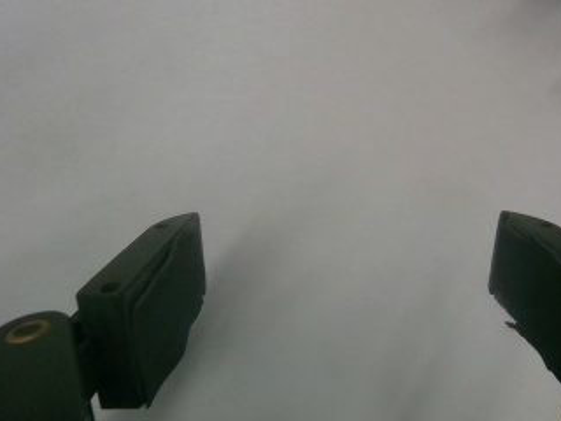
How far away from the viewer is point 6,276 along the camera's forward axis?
12.4 centimetres

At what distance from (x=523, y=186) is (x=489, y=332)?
0.257ft

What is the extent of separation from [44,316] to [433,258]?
140 mm

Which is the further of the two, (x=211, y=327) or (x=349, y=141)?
(x=349, y=141)

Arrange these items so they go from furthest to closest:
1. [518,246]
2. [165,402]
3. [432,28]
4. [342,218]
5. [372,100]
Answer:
[432,28] > [372,100] > [342,218] > [165,402] > [518,246]

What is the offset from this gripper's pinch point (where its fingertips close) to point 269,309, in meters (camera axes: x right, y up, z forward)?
(-0.023, -0.028, 0.025)

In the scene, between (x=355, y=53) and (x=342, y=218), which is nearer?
(x=342, y=218)

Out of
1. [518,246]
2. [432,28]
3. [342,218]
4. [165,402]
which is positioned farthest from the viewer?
[432,28]

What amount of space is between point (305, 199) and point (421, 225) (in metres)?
0.053

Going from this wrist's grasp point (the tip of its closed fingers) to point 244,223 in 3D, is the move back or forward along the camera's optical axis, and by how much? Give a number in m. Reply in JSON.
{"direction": "forward", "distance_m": 0.033}

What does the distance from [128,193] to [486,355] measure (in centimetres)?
15.5

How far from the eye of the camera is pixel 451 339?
0.150 metres

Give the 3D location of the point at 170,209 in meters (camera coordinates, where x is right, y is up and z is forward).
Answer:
(-0.039, 0.000, 0.142)

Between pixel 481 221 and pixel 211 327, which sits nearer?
pixel 211 327

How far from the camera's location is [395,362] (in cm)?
14.2

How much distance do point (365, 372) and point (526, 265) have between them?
0.080 m

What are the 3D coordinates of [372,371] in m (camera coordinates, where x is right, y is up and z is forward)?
(0.034, -0.060, 0.139)

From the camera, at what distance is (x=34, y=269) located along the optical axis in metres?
0.126

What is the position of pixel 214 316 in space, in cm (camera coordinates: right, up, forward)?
(-2.2, -3.7, 13.3)

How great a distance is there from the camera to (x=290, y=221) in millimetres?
150

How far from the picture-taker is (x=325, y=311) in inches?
5.59

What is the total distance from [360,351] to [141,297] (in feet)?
0.318

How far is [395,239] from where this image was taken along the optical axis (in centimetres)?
15.8

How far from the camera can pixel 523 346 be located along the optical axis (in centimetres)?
15.6

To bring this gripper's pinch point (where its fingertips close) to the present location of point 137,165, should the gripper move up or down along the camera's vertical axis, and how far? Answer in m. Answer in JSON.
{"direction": "up", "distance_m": 0.024}

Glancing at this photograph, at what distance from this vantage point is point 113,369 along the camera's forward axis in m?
0.068

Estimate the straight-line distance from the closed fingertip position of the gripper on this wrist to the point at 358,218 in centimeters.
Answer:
4.7
